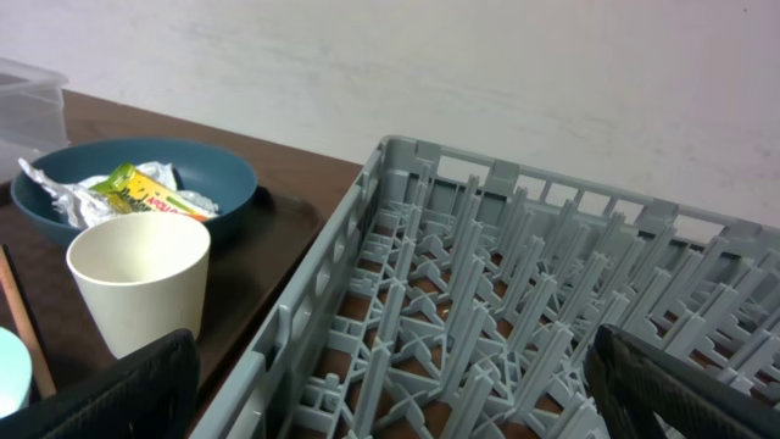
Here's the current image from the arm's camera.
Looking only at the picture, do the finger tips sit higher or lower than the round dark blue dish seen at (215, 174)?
lower
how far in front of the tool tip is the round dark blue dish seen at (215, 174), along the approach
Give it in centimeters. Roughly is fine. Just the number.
37
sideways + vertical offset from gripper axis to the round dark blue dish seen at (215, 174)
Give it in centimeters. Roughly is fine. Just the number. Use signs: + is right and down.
[-20, 7]
